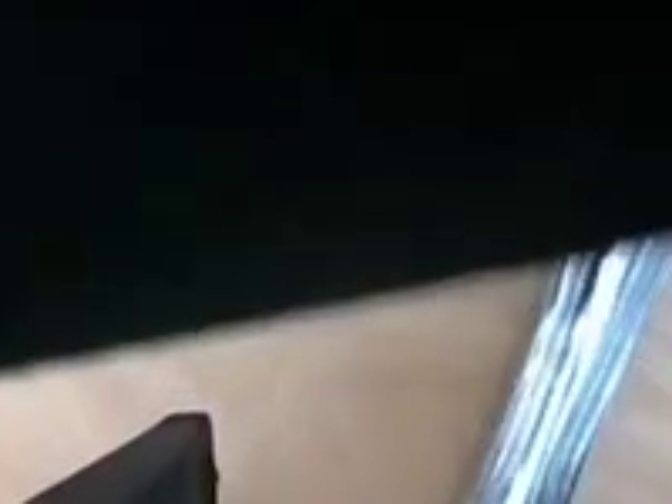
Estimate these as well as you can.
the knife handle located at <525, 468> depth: 0.117 m
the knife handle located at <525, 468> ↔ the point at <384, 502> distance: 0.016 m
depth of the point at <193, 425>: 0.102 m
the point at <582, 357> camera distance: 0.119 m
